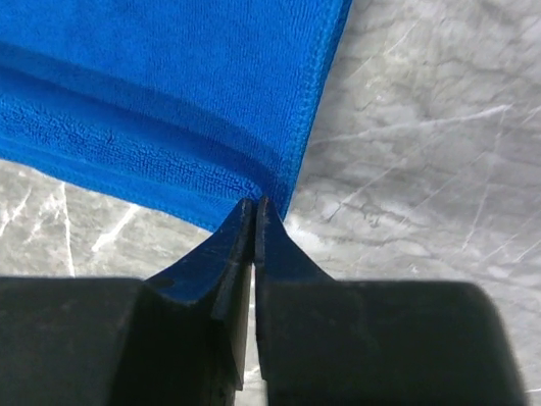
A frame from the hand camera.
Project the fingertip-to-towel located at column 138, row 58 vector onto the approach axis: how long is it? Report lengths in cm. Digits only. 5.0
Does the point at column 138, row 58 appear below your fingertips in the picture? no
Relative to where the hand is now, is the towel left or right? left
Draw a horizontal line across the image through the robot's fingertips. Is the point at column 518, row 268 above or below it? below
